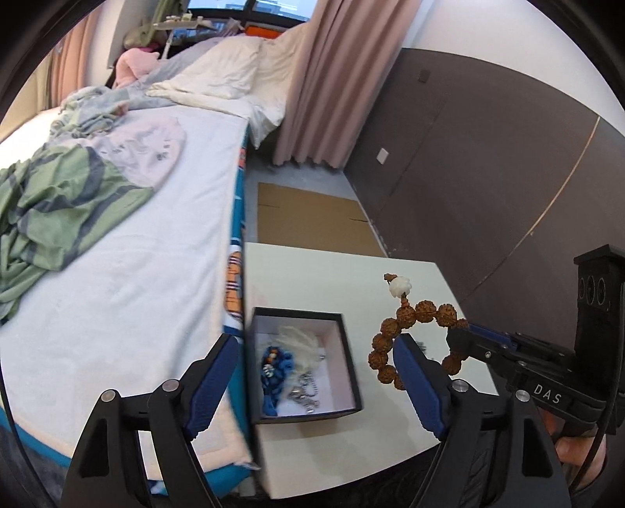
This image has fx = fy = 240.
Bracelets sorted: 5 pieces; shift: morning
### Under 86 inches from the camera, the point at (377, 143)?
yes

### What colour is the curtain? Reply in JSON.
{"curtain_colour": "pink"}

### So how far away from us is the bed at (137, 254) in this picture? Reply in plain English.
Along the camera's viewing axis, the bed at (137, 254) is 11.2 inches out.

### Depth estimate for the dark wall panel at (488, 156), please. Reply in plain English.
The dark wall panel at (488, 156) sits 26.7 inches from the camera.

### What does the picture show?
A two-armed gripper holds a brown beaded bracelet over a white table with an open box of jewellery, next to a bed with rumpled covers.

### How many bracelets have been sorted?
5 pieces

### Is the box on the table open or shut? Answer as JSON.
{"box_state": "open"}

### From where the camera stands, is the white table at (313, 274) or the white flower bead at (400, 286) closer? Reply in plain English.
Between the white table at (313, 274) and the white flower bead at (400, 286), the lens is nearest to the white flower bead.

